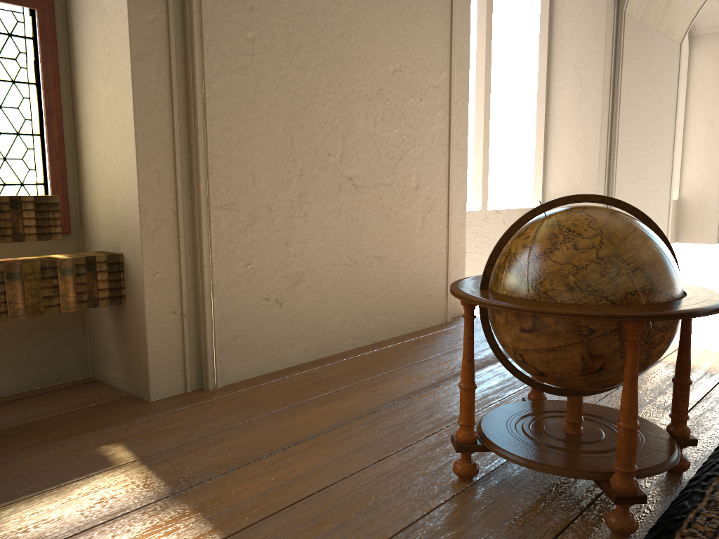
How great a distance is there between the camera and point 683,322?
3.13 metres

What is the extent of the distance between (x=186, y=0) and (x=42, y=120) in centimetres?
137

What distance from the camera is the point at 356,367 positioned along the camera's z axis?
517 cm

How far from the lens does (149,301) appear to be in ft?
14.0

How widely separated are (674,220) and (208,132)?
49.3ft

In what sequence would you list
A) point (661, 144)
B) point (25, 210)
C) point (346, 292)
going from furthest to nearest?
point (661, 144) → point (346, 292) → point (25, 210)

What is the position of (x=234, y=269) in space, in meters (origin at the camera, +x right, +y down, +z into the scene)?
(-0.94, -0.10, 4.68)

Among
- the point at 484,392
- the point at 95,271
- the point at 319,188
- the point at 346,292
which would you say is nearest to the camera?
the point at 95,271

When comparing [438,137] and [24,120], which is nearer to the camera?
[24,120]

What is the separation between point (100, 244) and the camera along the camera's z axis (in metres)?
4.60

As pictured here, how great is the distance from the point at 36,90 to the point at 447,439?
12.2 ft

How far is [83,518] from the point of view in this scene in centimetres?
282

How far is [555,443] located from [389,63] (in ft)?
13.0

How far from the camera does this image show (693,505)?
2860mm

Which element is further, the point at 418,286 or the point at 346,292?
the point at 418,286

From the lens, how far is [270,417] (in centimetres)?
406

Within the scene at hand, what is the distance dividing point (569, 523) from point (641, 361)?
789 millimetres

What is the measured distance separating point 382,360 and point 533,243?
8.97ft

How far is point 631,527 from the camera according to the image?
103 inches

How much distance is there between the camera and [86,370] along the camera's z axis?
4.93 m

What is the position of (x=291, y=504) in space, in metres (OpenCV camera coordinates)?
(-0.32, 1.05, 2.94)

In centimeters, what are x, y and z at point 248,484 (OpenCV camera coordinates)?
(-56, 102, 314)

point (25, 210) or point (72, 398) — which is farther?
point (72, 398)
